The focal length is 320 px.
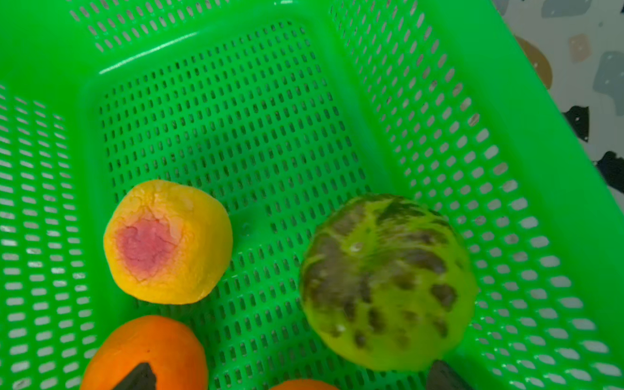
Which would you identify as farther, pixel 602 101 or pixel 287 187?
pixel 602 101

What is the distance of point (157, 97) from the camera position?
0.23 meters

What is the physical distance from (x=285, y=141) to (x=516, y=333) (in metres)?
0.16

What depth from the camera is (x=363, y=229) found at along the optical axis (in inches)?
5.31

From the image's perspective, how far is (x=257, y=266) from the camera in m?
0.20

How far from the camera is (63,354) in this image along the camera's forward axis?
157 millimetres

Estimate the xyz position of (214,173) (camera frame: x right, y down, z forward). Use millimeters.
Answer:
(-68, -14, 216)

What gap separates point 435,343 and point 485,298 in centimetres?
5.6

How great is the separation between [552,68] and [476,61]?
0.19m

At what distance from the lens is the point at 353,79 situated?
0.22 m

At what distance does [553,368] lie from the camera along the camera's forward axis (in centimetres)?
13.4

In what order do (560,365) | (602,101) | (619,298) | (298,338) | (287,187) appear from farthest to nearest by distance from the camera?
(602,101) → (287,187) → (298,338) → (560,365) → (619,298)

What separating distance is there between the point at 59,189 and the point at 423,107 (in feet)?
0.73

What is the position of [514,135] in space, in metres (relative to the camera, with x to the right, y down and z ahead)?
(0.075, -0.021, 0.123)

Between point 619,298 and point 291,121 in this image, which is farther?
point 291,121

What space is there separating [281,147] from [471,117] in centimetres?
12.1

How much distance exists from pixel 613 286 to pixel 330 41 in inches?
7.93

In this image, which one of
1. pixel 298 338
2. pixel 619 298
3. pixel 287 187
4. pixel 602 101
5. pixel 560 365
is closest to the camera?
pixel 619 298

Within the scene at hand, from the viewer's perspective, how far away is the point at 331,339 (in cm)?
13.0

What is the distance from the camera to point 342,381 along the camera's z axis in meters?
0.18

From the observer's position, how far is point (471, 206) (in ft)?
0.50

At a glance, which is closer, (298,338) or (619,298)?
(619,298)

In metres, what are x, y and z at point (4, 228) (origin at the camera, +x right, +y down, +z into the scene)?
(-0.159, 0.016, 0.152)
